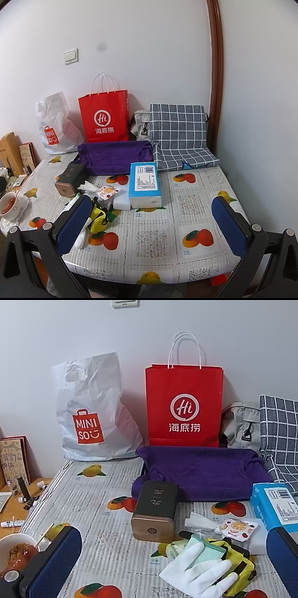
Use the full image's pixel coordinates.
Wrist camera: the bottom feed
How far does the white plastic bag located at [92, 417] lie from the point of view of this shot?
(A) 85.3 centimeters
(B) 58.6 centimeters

(B) 58.6 centimeters

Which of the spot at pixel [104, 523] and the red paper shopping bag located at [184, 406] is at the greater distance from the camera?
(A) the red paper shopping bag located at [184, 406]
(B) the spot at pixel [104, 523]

(A) the red paper shopping bag located at [184, 406]

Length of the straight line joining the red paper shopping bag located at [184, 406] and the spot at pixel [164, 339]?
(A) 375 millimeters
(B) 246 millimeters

(B) 246 millimeters

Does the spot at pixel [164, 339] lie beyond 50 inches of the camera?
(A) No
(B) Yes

(A) No

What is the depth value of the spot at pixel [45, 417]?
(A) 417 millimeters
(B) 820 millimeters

(B) 820 millimeters

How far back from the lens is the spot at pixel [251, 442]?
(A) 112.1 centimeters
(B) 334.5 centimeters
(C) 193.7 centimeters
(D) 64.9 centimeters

(D) 64.9 centimeters

